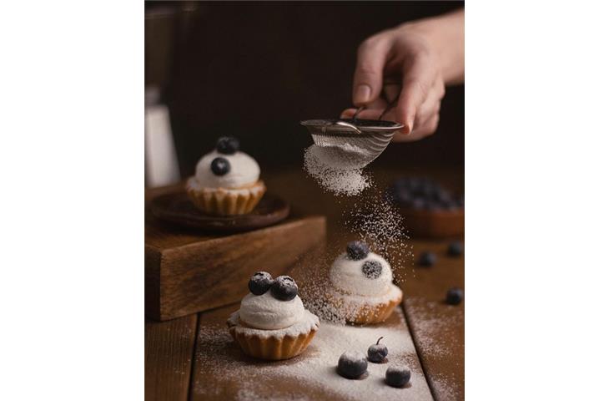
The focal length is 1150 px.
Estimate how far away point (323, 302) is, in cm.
91.5
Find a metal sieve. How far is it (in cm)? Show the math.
Pixel: (354, 135)
Opposite edges: (300, 124), (390, 139)
Size in the image = sqrt((390 - 300)^2 + (139 - 124)^2) = 91 px
Real size: about 6.8 cm
Distance = focal length * real size / size in the image = 1150 * 6.8 / 91 = 85.9 cm
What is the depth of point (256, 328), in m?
0.86
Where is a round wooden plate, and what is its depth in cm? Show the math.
Pixel: (218, 223)
Opposite edges: (151, 210), (286, 216)
Size in the image = sqrt((286 - 151)^2 + (216 - 210)^2) = 135 px
Real size: about 11.7 cm
Distance = focal length * real size / size in the image = 1150 * 11.7 / 135 = 99.7 cm
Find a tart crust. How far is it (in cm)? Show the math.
Pixel: (274, 338)
Opposite edges: (234, 338), (314, 335)
Size in the image = sqrt((314 - 234)^2 + (338 - 335)^2) = 80 px
Real size: about 6.0 cm
Distance = focal length * real size / size in the image = 1150 * 6.0 / 80 = 86.2 cm
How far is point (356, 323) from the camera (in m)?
0.92
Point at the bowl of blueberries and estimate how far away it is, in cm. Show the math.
Pixel: (428, 207)
Opposite edges: (390, 185), (464, 228)
Size in the image = sqrt((464 - 390)^2 + (228 - 185)^2) = 86 px
Real size: about 8.6 cm
Distance = focal length * real size / size in the image = 1150 * 8.6 / 86 = 115.0 cm
